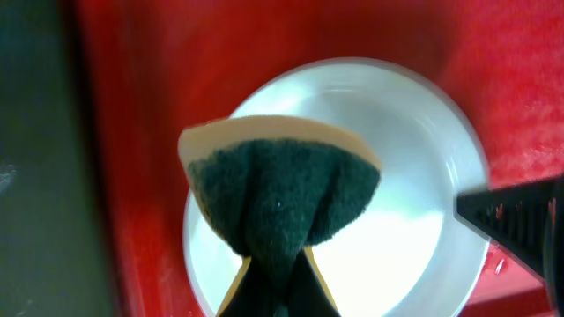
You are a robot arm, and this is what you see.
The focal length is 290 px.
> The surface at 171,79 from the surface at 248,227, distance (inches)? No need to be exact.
5 inches
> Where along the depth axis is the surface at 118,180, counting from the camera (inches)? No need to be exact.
6 inches
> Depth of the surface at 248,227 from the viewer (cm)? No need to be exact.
8 centimeters
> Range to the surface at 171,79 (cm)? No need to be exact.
16 centimeters
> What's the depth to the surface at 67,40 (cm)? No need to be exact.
15 centimeters
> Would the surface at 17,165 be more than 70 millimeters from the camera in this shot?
yes
